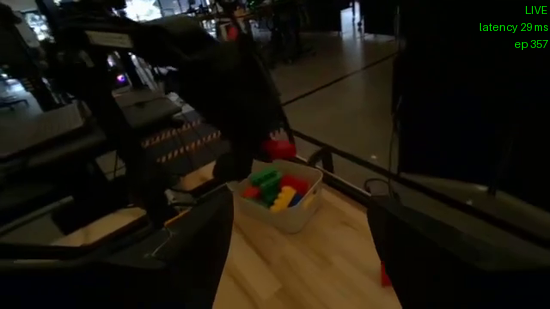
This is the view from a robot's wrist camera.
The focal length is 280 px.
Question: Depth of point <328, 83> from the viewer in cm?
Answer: 371 cm.

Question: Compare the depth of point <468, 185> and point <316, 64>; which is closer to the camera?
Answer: Looks like point <468, 185>.

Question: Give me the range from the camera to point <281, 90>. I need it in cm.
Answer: That's 377 cm.

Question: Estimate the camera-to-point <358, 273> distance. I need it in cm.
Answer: 49 cm from the camera.

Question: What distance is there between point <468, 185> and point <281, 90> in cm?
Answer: That's roughly 257 cm.

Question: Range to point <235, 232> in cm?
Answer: That's 63 cm.

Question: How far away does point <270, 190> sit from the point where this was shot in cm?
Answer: It's roughly 65 cm from the lens.

